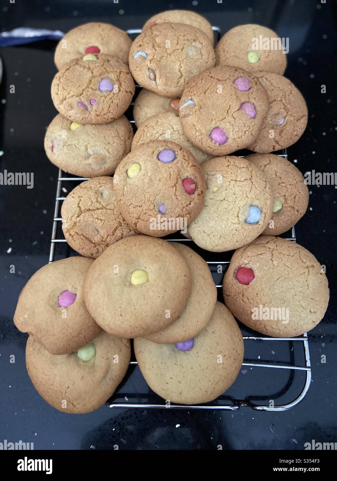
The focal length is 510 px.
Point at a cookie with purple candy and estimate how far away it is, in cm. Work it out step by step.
Position in the image: (194, 361)
Opposite edges: (147, 382), (242, 340)
Span in the image = √((242 - 147)² + (382 - 340)²) = 104 px
Actual span ≈ 7.5 cm
Depth = focal length × actual span / span in the image = 510 × 7.5 / 104 = 36.8 cm
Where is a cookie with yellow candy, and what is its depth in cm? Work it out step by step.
Position in the image: (138, 286)
Opposite edges: (91, 313), (185, 260)
Span in the image = √((185 - 91)² + (313 - 260)²) = 108 px
Actual span ≈ 7.3 cm
Depth = focal length × actual span / span in the image = 510 × 7.3 / 108 = 34.5 cm
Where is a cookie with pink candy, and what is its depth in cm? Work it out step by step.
Position in the image: (57, 307)
Opposite edges: (57, 354), (58, 261)
Span in the image = √((58 - 57)² + (354 - 261)²) = 93 px
Actual span ≈ 6.6 cm
Depth = focal length × actual span / span in the image = 510 × 6.6 / 93 = 36.2 cm
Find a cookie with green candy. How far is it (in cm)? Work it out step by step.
Position in the image: (78, 373)
Opposite edges: (31, 381), (129, 362)
Span in the image = √((129 - 31)² + (381 - 362)²) = 100 px
Actual span ≈ 7.2 cm
Depth = focal length × actual span / span in the image = 510 × 7.2 / 100 = 36.7 cm
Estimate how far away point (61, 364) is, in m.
0.37
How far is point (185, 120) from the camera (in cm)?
37.8
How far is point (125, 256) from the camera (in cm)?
35.3
